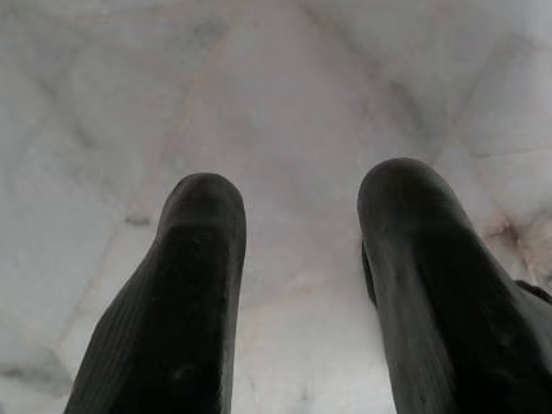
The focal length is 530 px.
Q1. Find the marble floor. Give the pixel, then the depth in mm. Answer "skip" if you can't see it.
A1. x=277, y=59, 641 mm

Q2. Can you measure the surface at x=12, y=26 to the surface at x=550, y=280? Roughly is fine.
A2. About 748 mm apart.

